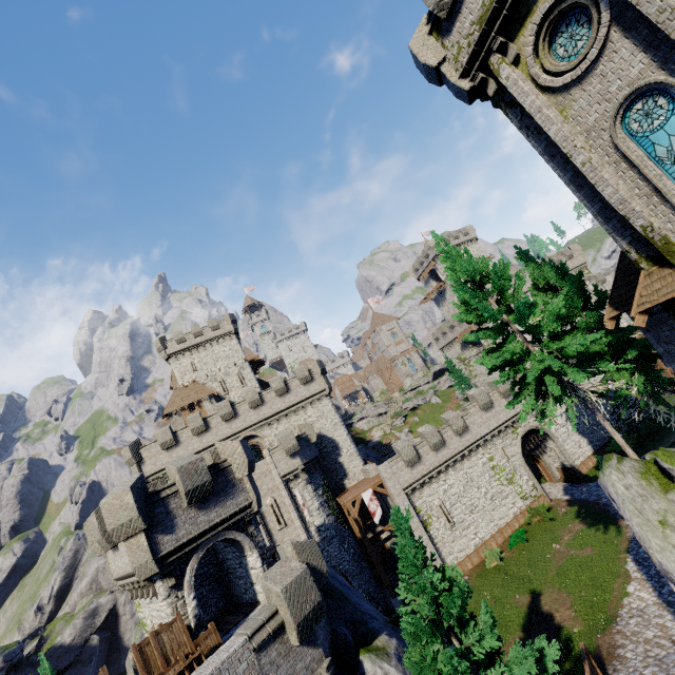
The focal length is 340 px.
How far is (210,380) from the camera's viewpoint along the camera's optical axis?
48469mm

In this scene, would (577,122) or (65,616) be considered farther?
(65,616)

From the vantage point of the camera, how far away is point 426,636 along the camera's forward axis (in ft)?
34.0

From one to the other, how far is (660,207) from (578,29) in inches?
245

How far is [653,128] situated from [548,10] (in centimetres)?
514

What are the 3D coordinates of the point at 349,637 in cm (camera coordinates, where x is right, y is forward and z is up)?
(51, 1418, -1261)

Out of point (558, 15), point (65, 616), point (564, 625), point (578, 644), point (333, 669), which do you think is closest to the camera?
point (558, 15)

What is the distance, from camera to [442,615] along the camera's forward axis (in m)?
10.9

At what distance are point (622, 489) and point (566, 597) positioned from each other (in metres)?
13.4

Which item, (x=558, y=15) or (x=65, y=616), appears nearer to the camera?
(x=558, y=15)

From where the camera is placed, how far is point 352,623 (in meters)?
14.8

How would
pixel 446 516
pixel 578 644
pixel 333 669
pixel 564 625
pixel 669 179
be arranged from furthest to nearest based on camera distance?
pixel 446 516 > pixel 564 625 > pixel 578 644 > pixel 333 669 > pixel 669 179

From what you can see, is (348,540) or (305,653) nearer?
(305,653)

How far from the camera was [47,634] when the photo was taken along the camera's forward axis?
5488 cm

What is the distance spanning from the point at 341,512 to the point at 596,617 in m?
19.8

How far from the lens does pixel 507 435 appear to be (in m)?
34.4

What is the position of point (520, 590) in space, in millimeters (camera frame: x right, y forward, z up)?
(12691, 23406, -17518)

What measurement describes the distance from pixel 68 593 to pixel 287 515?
67084 mm

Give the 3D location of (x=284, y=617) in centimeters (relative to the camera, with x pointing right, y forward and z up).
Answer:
(-185, 1173, -974)

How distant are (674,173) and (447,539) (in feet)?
98.2

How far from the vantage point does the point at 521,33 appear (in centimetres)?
1184

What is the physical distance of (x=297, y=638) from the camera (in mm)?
11422

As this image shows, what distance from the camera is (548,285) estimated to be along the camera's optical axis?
19422mm
